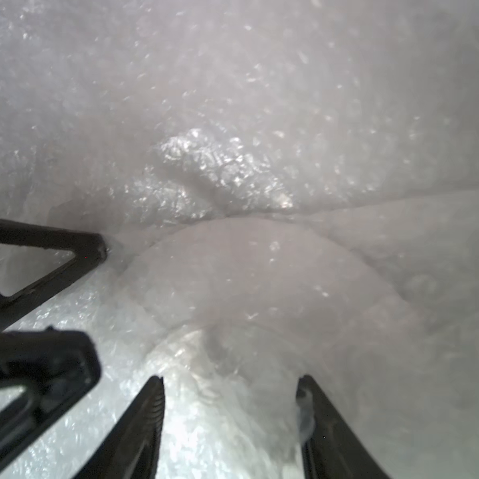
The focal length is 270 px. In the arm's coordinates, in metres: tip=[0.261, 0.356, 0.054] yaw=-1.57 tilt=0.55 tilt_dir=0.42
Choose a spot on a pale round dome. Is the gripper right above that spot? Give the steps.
Pale round dome: pixel (256, 282)
Spot straight below the gripper: (250, 351)
Gap right in the image ≈ 0.004 m
Gap up in the image ≈ 0.031 m
Image right, in the arm's axes = (cos(yaw), sin(yaw)) = (cos(-1.57), sin(-1.57)) = (0.001, -1.000)
Image up, in the arm's axes = (-sin(yaw), cos(yaw)) = (1.000, 0.001)
Move = gap right * image right + gap up * image up = 0.004 * (0.001, -1.000) + 0.031 * (1.000, 0.001) = (0.031, -0.004) m
Goal = tip + move = (0.261, 0.356) + (0.031, -0.004) = (0.292, 0.352) m
Length of the move = sqrt(0.031^2 + (-0.004)^2) = 0.031 m
Lined up (within 0.02 m)? 0.031 >= 0.02, so no
